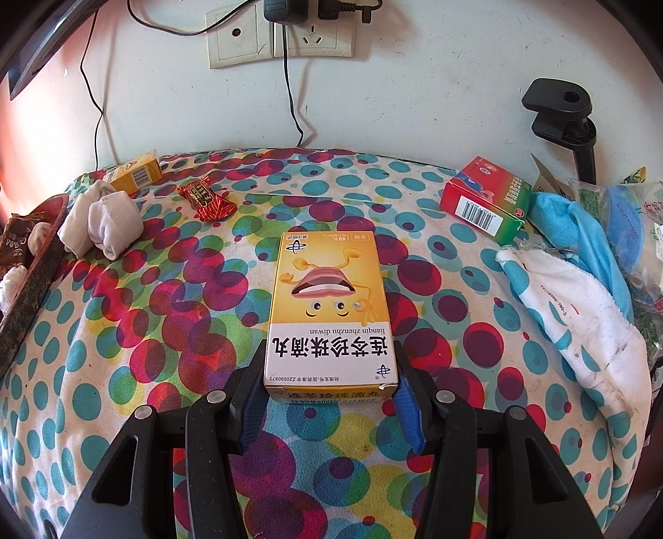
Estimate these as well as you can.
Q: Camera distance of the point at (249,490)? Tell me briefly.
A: The estimated depth of the point at (249,490) from the camera is 3 inches.
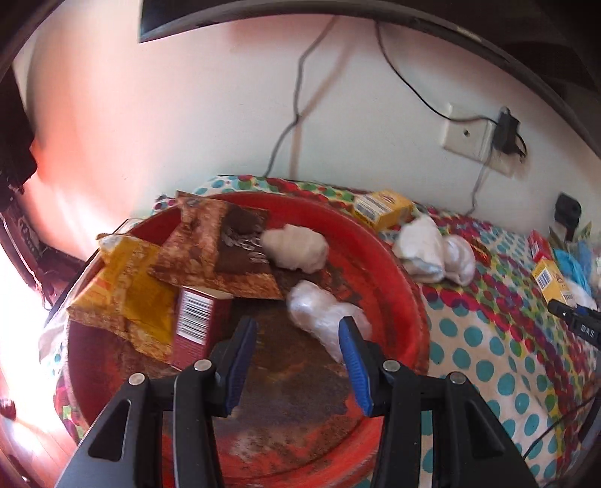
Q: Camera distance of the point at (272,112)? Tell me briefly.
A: The estimated depth of the point at (272,112) from the camera is 13 inches.
